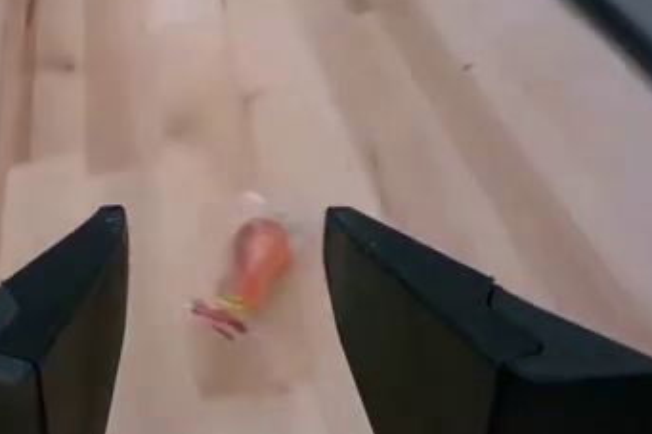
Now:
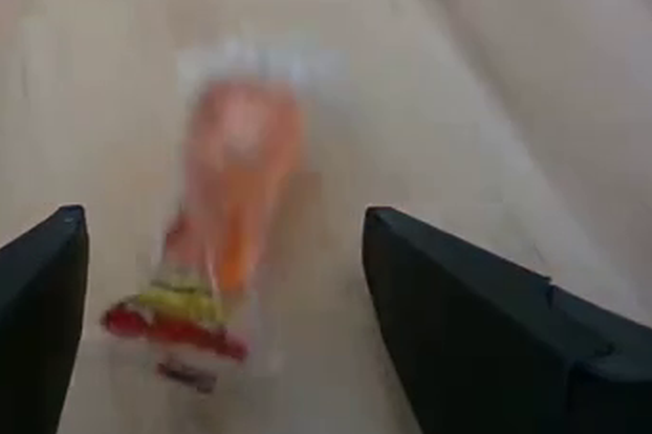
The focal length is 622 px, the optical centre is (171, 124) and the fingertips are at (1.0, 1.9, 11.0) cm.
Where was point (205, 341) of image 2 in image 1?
[231, 322]
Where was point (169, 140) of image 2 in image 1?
[224, 245]
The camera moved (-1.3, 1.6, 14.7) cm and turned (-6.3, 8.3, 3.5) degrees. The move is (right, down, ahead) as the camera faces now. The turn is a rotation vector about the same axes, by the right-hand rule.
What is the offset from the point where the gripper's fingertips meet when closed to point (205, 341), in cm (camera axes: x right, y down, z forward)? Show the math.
In image 1: (231, 322)
Lens distortion: small
Corrected for the turn = (231, 322) rotated by (6.3, -8.3, -3.5) degrees = (150, 247)
Parallax in y = 247 - 341 = -94 px
Pixels from centre = 247 - 124 = 123 px
Depth = (focal length · move down - pixels from centre · move ahead) / parallax = (622 · 1.6 - 123 · 14.7) / (-94) = (995.2 - 1808.1) / (-94) = -812.9 / (-94) = 8.6 cm
Right of the camera = (x - centre x) · depth / focal length = (205 - 171) · 8.6 / 622 = 0.5 cm
Down from the camera = (y - centre y) · depth / focal length = (341 - 124) · 8.6 / 622 = 3.0 cm
From the fingertips = (right, down, depth) - fingertips = (0.5, 3.0, 8.6) - (1.0, 1.9, 11.0) = (-0.5, 1.1, -2.4) cm
Between the fingers? maybe
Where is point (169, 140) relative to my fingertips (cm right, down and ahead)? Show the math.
In image 1: (224, 245)
Lens distortion: small, but the shift is too small to rely on once the turn is undone
Estimated depth ≈ 13.5 cm
Right of the camera = (x - centre x) · depth / focal length = (169 - 171) · 13.5 / 622 = 0.0 cm
Down from the camera = (y - centre y) · depth / focal length = (140 - 124) · 13.5 / 622 = 0.3 cm
From the fingertips = (right, down, depth) - fingertips = (0.0, 0.3, 13.5) - (1.0, 1.9, 11.0) = (-1.0, -1.6, 2.5) cm
Between the fingers? no
